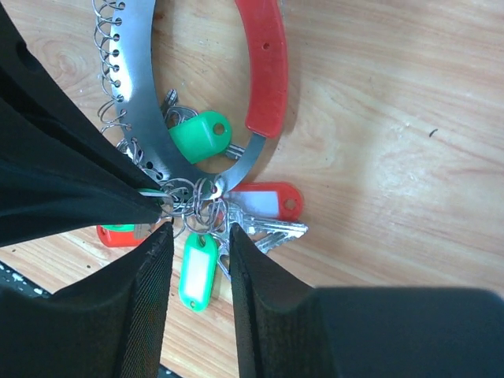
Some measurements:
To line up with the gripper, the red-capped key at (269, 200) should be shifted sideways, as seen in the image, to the left.
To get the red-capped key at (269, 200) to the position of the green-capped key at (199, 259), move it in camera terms 3.6 cm left, 3.4 cm down and 1.6 cm forward.
